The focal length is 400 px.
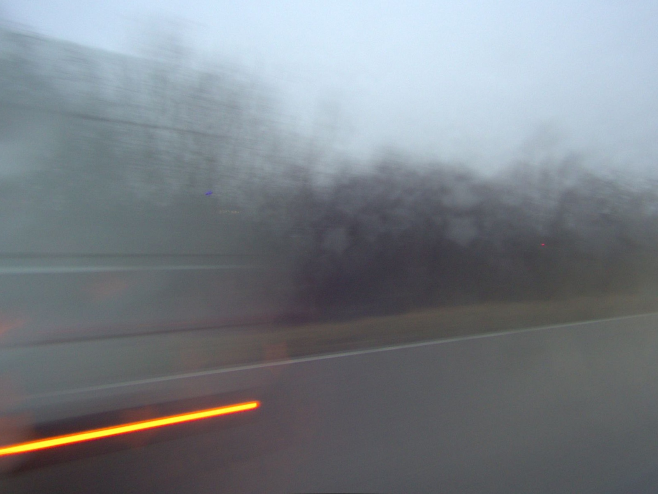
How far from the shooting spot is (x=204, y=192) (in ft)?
7.11

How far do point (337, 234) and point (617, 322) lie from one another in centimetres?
852

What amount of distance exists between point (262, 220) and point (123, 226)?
2.29ft

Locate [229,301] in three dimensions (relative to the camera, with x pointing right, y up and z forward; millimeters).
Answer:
(-526, -279, 2160)

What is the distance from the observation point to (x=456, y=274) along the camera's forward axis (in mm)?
13446

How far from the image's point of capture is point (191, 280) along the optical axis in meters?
2.08

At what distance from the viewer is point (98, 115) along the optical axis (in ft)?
6.42

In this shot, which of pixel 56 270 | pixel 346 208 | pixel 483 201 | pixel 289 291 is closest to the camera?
pixel 56 270

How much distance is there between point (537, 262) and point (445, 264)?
190 inches

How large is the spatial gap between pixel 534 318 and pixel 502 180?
9005mm

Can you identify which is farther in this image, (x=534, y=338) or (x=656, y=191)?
(x=656, y=191)

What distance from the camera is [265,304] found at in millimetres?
2252

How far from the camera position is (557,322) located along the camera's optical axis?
8367mm

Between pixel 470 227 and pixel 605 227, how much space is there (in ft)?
29.7

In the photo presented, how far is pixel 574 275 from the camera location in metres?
16.2

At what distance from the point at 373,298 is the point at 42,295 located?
1726 mm

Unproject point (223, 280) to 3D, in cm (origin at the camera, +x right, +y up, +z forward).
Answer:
(-56, -17, 216)

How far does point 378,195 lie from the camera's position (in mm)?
2672

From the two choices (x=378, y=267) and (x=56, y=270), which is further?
(x=378, y=267)

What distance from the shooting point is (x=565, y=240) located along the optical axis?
1840 cm

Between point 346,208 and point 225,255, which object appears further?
point 346,208

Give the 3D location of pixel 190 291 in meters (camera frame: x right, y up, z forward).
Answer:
(-0.70, -0.22, 2.07)

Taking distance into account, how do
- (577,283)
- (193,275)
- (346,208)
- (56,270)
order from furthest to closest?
(577,283), (346,208), (193,275), (56,270)
